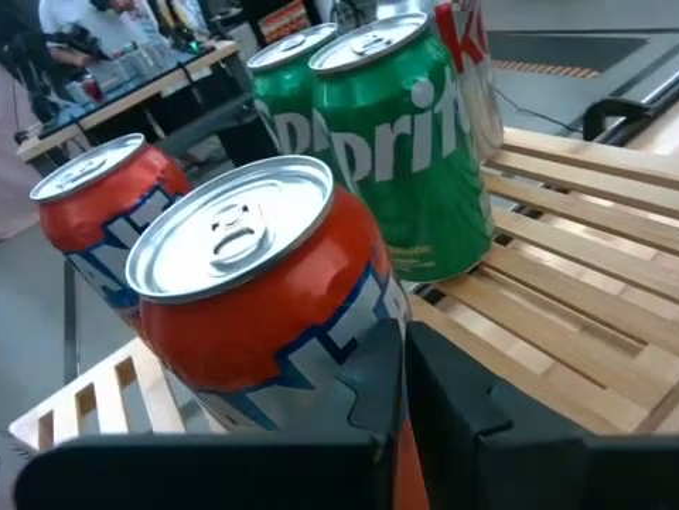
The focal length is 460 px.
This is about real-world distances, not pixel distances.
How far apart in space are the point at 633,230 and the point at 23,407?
2.524 metres

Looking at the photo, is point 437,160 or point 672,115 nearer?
point 437,160

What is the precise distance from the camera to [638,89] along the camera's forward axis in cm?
219.1

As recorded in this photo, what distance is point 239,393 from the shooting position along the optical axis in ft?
0.353

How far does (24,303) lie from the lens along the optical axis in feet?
9.620

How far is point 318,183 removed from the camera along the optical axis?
0.114 metres

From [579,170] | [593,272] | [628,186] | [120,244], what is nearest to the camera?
[120,244]

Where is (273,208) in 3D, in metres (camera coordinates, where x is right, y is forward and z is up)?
(-0.016, 0.113, 0.011)

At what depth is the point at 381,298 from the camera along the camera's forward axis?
4.50 inches

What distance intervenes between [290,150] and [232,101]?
2.601m

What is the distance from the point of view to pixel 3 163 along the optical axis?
3.724 m

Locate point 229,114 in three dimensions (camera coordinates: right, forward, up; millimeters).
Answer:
(-572, 2437, 738)

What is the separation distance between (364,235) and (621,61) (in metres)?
3.033

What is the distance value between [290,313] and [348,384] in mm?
32

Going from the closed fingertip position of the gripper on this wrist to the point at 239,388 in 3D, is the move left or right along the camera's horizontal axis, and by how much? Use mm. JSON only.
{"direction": "left", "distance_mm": 38}

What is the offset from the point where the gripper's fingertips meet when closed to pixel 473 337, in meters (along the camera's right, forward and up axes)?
(0.047, 0.100, -0.018)

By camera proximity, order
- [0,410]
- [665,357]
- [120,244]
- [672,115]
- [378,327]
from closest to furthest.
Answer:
[378,327] < [665,357] < [120,244] < [672,115] < [0,410]

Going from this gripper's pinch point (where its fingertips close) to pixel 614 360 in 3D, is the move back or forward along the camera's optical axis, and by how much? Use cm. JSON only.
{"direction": "forward", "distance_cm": 6.5}

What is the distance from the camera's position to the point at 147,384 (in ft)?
0.892

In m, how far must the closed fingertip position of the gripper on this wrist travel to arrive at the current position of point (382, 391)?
0.041

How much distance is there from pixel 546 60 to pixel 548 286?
10.284 feet

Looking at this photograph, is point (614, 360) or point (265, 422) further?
point (614, 360)

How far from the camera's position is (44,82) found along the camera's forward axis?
2.657m

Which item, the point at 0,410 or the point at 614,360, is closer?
the point at 614,360

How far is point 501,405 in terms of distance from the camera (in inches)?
2.50

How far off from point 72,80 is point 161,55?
1.704 feet

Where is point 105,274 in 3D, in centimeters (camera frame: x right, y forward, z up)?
(-10.1, 20.3, -0.8)
